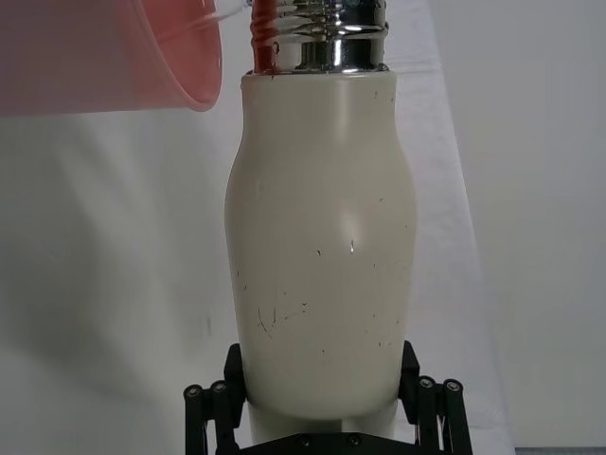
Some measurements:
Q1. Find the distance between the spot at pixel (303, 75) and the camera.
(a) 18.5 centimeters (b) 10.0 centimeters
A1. b

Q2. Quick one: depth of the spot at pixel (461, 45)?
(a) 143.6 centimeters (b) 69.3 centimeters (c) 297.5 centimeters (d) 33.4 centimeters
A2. b

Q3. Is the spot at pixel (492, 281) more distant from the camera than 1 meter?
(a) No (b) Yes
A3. a

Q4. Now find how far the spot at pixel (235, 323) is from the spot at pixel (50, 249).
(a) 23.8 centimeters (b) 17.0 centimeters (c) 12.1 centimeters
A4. a

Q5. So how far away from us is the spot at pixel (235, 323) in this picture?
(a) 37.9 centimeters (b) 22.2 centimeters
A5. a

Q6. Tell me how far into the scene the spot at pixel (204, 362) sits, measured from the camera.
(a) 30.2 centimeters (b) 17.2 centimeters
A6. a

